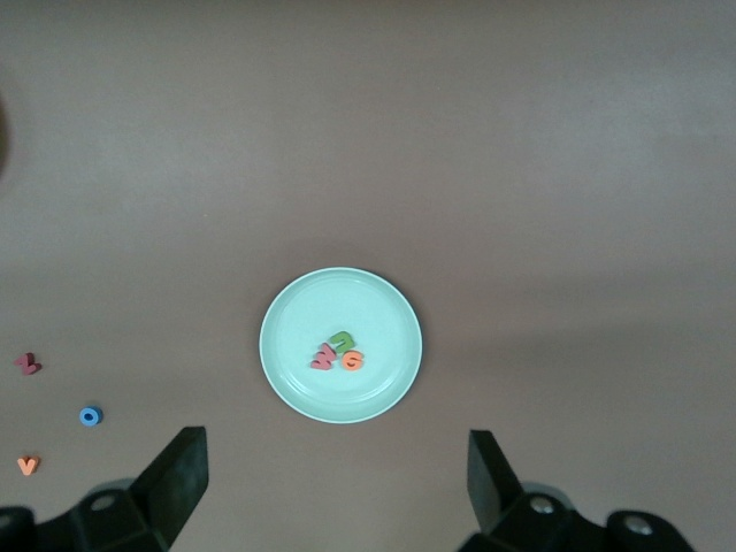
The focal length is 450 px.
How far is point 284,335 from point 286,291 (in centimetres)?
6.1

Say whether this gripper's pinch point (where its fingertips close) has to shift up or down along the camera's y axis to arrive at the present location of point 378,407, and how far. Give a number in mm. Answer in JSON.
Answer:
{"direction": "down", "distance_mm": 104}

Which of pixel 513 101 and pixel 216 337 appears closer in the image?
pixel 513 101

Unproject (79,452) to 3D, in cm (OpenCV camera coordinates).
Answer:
(-39.3, 23.6, 59.6)

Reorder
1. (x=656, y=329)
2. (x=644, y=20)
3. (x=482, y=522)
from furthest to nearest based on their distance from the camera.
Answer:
(x=656, y=329) > (x=644, y=20) > (x=482, y=522)

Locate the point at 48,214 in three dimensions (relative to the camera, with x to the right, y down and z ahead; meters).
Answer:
(-0.398, -0.078, 0.545)

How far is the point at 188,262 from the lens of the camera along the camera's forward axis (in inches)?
21.75

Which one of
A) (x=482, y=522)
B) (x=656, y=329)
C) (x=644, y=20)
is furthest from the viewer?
(x=656, y=329)

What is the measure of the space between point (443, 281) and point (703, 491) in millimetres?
457

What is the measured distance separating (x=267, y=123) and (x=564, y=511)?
20.17 inches

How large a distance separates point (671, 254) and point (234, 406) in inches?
23.09

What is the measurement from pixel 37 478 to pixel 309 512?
0.374 meters

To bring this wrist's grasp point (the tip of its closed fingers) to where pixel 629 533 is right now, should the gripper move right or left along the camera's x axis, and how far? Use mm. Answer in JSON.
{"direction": "right", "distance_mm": 65}

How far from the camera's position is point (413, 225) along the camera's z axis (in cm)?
54.3

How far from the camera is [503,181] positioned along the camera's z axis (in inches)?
20.99

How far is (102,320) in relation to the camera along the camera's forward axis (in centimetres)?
56.6

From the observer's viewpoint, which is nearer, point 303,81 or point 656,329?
point 303,81

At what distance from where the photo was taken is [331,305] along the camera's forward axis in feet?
1.816

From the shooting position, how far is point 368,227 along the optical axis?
54.3cm

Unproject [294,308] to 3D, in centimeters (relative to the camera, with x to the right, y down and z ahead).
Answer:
(-9.4, 3.8, 55.2)

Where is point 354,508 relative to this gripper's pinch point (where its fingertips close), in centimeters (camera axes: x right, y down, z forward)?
(-1.1, 25.6, 44.1)

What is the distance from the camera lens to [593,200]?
536mm

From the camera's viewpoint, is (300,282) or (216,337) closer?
(300,282)

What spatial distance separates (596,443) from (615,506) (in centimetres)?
9.9

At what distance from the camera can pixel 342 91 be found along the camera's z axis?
518mm

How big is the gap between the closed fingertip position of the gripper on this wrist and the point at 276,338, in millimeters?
404

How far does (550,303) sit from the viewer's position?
55.6cm
